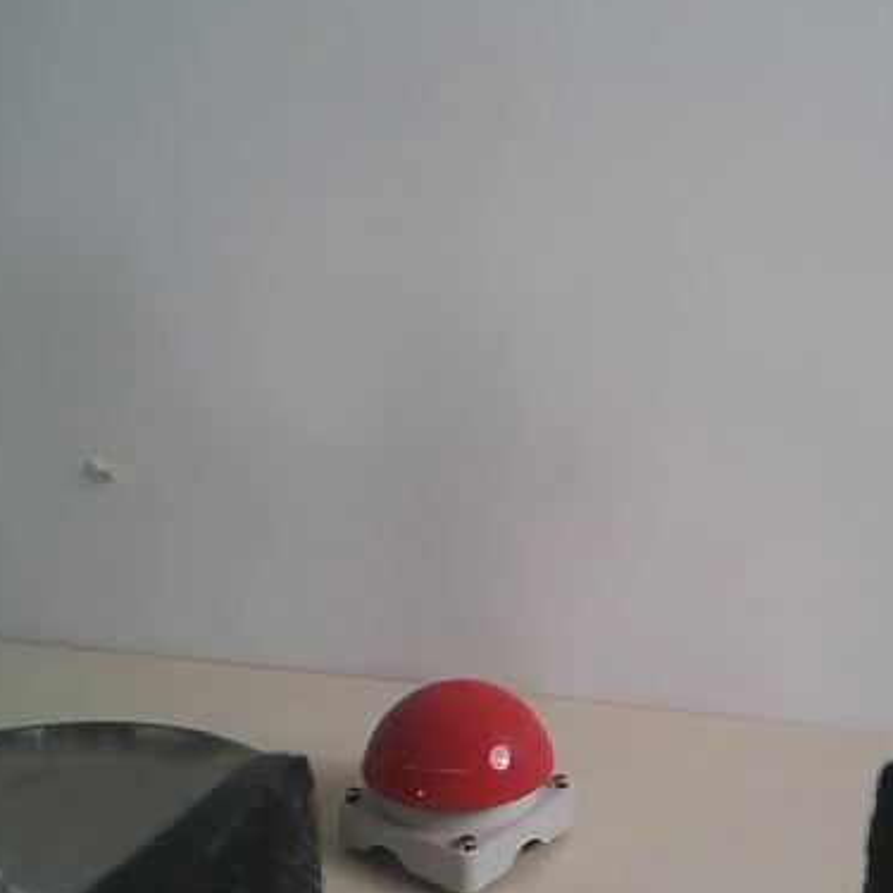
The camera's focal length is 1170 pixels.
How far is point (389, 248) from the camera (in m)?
0.667
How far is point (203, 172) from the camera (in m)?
0.676
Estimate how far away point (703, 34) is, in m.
0.602
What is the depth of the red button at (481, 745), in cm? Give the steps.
Physical span ≈ 8.5 cm
Edge pixels: (367, 745), (551, 745)
Span in pixels = 551 - 367 = 184 px
Depth = focal length × physical span / span in pixels = 1170 × 8.5 / 184 = 54.0 cm
